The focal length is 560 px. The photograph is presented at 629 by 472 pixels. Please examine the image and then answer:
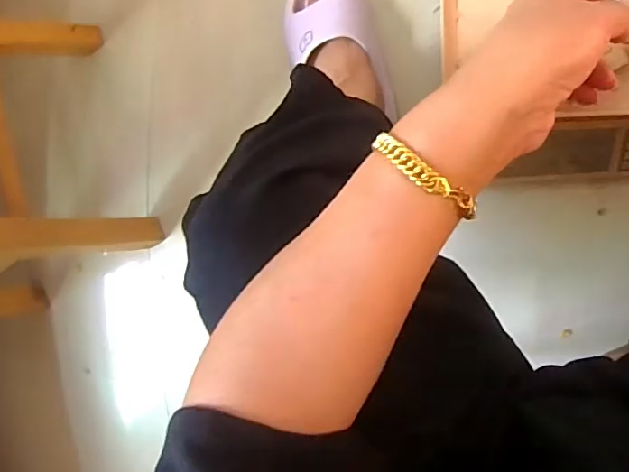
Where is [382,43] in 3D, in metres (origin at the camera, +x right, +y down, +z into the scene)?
(0.079, -0.237, 0.663)

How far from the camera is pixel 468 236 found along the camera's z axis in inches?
28.00

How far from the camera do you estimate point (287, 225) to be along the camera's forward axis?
27.2 cm

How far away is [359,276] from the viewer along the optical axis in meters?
0.231

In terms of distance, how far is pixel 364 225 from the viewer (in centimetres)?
23.3

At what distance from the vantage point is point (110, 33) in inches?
32.55

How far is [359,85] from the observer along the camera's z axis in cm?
58.7

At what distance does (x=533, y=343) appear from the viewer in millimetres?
686

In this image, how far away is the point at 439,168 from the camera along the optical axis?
0.744ft

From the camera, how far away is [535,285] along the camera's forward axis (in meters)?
0.681
